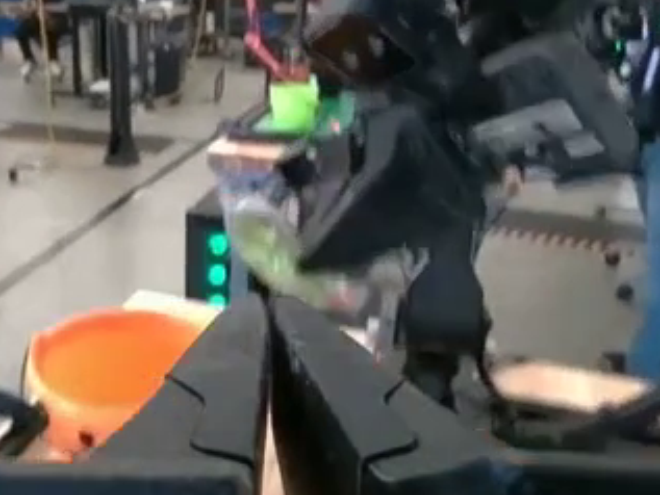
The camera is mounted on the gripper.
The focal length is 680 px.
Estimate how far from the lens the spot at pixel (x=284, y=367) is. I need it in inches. ~3.5 in
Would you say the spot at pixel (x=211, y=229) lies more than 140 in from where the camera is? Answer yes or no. No
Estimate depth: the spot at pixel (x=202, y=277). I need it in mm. ~2377 mm
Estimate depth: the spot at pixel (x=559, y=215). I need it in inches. ~160.5 in
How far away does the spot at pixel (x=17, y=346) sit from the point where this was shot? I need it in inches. ~90.7 in
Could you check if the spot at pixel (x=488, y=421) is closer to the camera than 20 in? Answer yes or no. No
